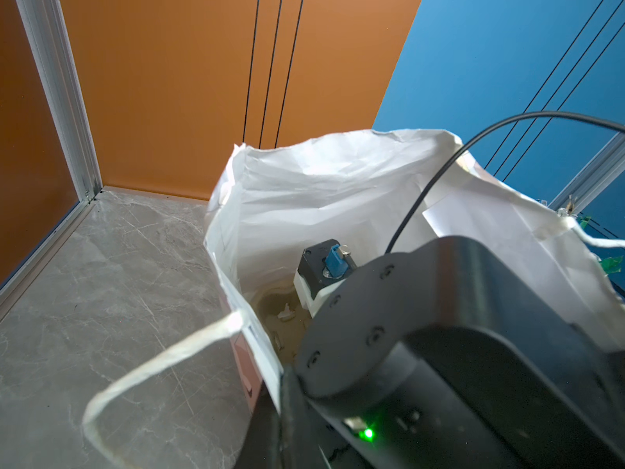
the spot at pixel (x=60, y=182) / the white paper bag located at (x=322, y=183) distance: 23 inches
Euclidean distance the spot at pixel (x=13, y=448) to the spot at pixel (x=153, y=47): 22 inches
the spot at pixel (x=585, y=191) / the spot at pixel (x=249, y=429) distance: 40 inches
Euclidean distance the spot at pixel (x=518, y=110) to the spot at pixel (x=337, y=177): 25 inches
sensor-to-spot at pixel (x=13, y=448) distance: 9 inches
